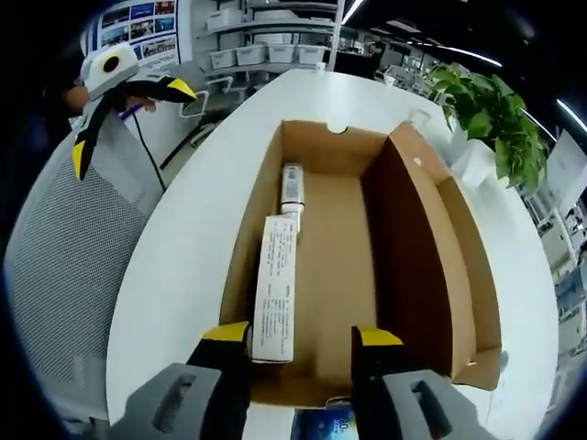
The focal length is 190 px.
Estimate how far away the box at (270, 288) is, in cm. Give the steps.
Real span ≈ 2.7 cm
Edges: (256, 288), (294, 289)
Apparent span = √((294 - 256)² + (289 - 288)²) = 38 px
Distance = focal length · real span / apparent span = 190 · 2.7 / 38 = 13.5 cm
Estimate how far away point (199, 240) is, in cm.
22.1
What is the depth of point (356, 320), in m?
0.182
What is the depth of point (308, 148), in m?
0.259
